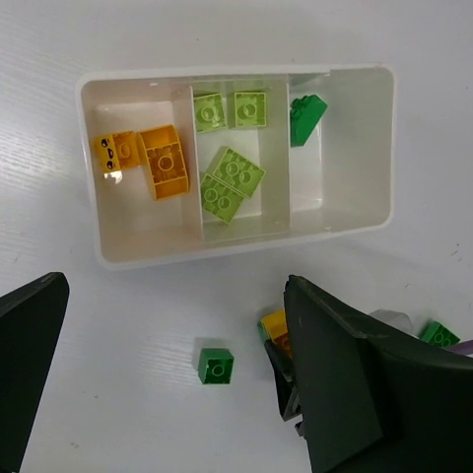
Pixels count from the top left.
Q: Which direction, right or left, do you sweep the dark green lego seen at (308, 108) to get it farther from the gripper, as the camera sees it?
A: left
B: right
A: B
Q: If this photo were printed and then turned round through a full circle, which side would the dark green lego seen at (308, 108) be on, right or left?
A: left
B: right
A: B
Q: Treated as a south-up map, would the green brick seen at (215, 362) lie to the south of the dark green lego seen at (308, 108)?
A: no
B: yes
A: A
